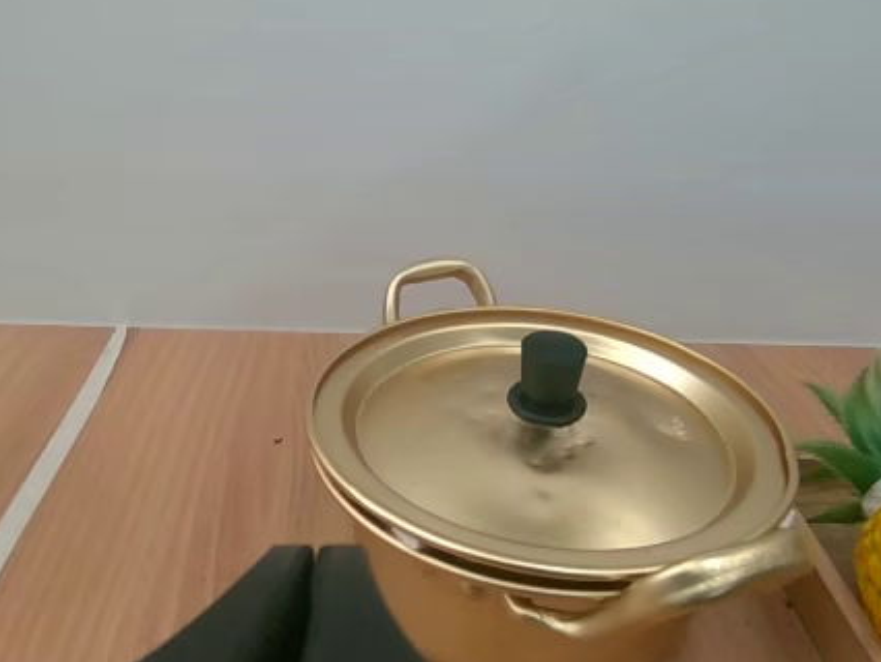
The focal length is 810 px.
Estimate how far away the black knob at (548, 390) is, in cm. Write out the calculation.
Actual span ≈ 3.2 cm
Edge pixels: (548, 332), (548, 425)
Span in pixels = 425 − 332 = 93 px
Depth = focal length × actual span ÷ span in pixels = 810 × 3.2 ÷ 93 = 27.9 cm
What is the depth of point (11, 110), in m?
0.423
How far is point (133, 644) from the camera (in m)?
0.285
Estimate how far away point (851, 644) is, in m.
0.271
